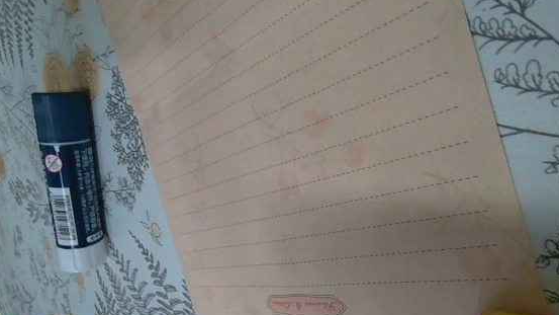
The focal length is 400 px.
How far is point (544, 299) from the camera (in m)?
0.08
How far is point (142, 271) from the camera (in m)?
0.21
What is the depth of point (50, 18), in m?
0.22
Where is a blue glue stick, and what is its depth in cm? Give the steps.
Position in the image: (62, 112)
Edge pixels: (60, 93), (85, 271)
Span in pixels = sqrt((85 - 60)^2 + (271 - 93)^2) = 180 px
True span: about 9.6 cm
Distance from the camera = focal length * true span / span in pixels = 400 * 9.6 / 180 = 21.3 cm
